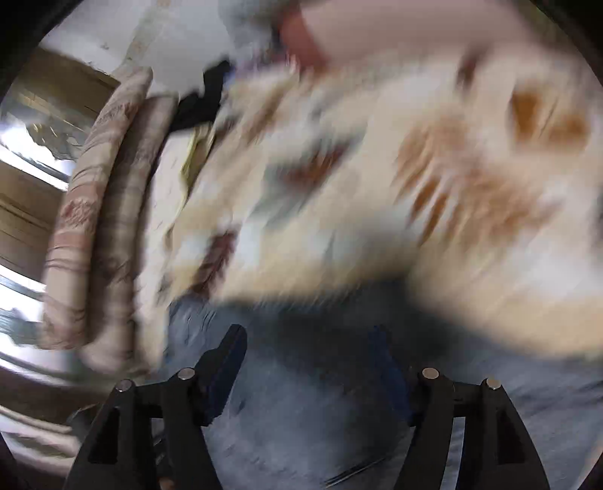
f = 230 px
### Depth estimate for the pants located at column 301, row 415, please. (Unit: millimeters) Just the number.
135

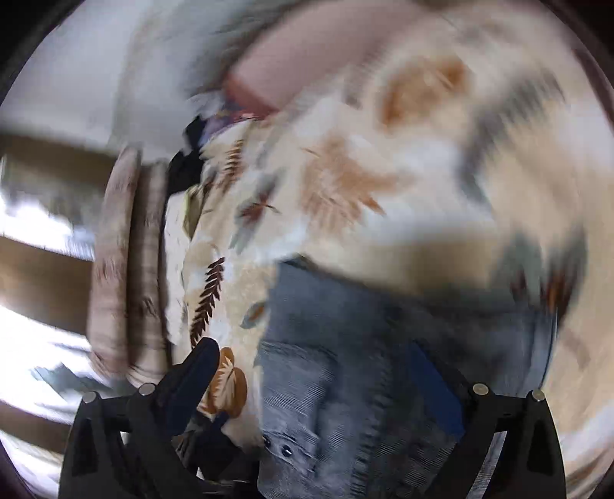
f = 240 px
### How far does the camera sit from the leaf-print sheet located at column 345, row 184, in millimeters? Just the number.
247

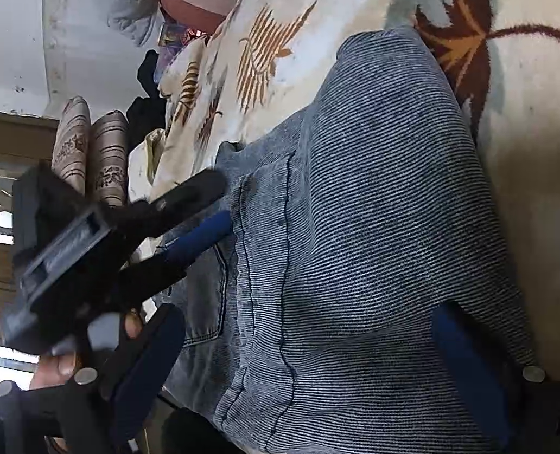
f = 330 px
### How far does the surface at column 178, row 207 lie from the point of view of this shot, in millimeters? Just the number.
169

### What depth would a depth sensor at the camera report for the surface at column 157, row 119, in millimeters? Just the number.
833

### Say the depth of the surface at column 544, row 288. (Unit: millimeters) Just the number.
72

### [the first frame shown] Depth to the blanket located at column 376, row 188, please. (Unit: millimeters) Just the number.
193

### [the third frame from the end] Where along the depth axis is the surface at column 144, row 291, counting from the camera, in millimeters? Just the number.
380

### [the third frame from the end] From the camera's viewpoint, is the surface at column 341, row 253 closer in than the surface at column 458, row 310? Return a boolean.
false

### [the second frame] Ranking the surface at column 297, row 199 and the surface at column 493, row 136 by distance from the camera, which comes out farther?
surface at column 297, row 199

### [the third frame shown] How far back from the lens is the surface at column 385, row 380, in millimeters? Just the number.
110

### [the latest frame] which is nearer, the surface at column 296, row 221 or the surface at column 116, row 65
surface at column 296, row 221

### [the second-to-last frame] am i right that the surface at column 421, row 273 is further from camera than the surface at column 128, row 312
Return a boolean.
false

